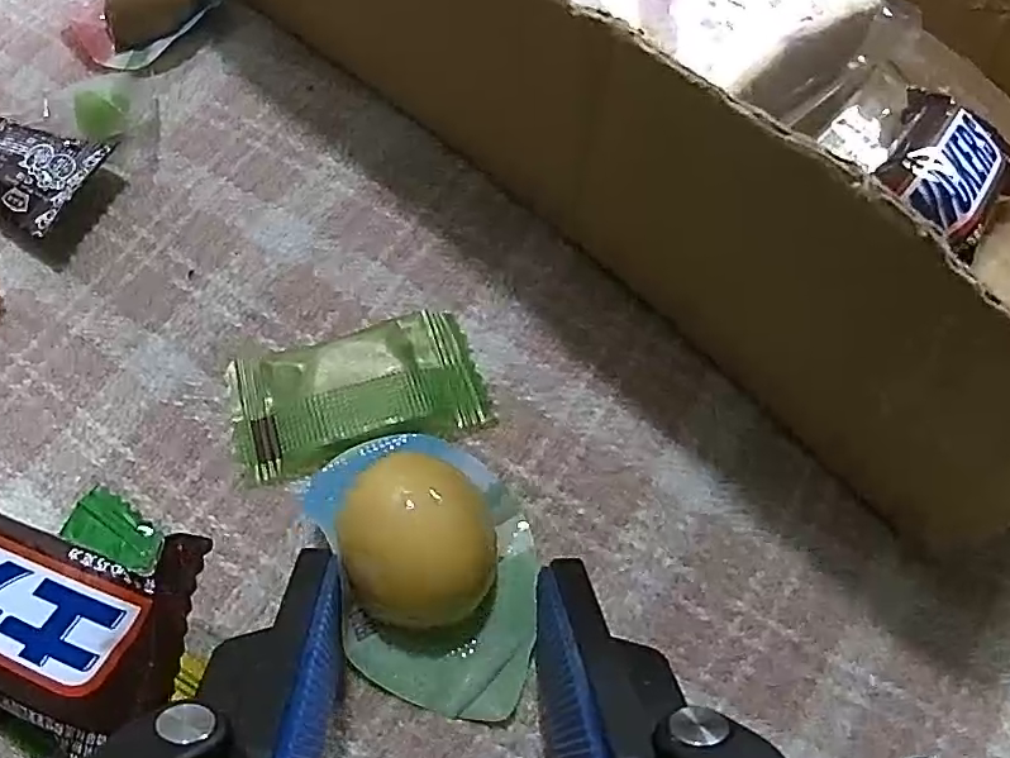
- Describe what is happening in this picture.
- A gripper with two black and blue fingers is positioned around a round yellow item on a blue and green wrapper, with wrapped sweets and a cardboard box nearby on a patterned cloth surface.
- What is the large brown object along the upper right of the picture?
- It is an open cardboard box.
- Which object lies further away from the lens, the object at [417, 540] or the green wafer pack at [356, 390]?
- The green wafer pack.
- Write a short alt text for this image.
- A two-fingered gripper reaching for a yellow ball-shaped item among wrapped sweets beside a cardboard box.
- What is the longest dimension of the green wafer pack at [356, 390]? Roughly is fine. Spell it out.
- Forty-seven millimetres.
